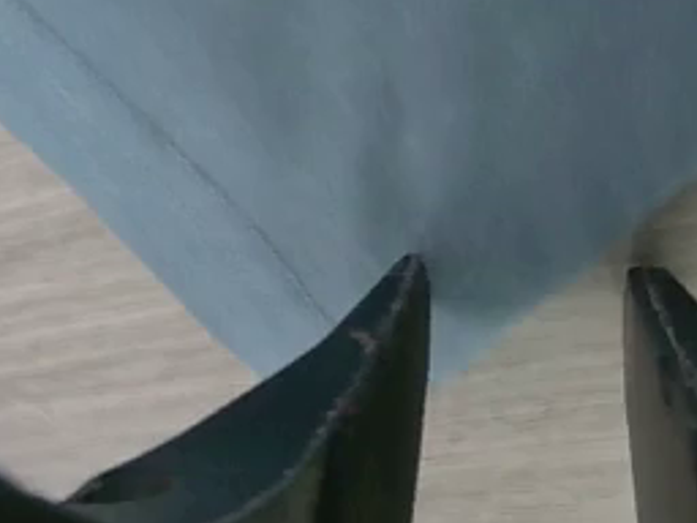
Pixel (x=480, y=53) is how far from the camera? 13.5 cm
How long would a straight line from pixel (x=156, y=93) to pixel (x=224, y=53) be? 1.6 cm
From the camera, how far is pixel (x=311, y=50)? 14.6 cm
Is pixel (x=548, y=393) nearer than 8 cm to the camera or not? (Y/N) N
